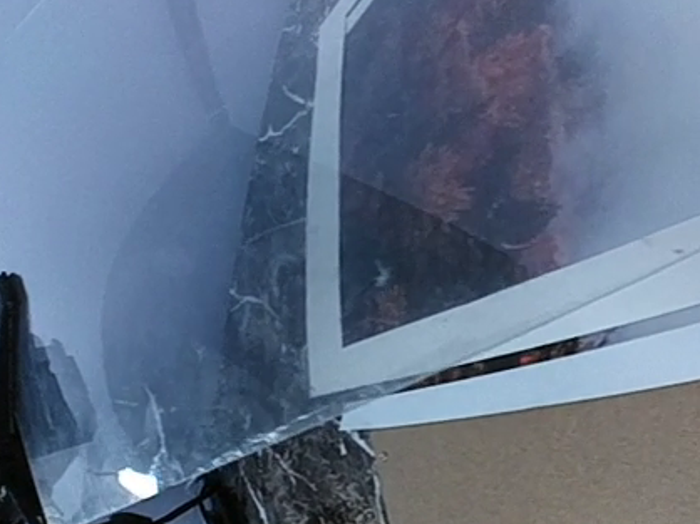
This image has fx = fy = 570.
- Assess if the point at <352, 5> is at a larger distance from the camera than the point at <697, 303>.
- Yep.
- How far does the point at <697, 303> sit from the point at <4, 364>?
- ~26 cm.
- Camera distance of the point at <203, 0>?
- ~57 cm.
